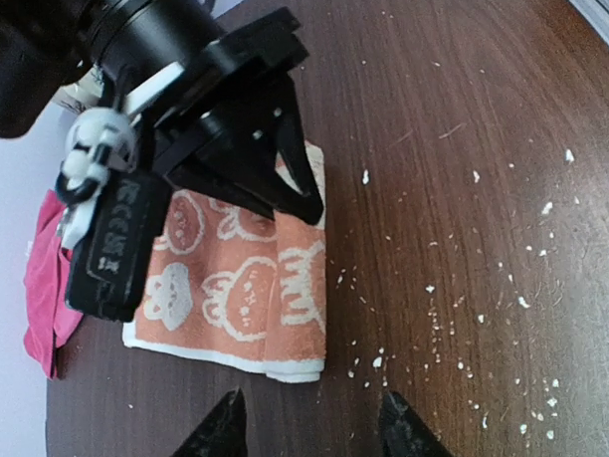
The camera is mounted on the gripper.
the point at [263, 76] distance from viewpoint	13.9 centimetres.
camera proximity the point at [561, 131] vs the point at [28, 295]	The point at [561, 131].
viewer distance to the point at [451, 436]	12.1 centimetres.
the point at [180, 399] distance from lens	21.4 centimetres.
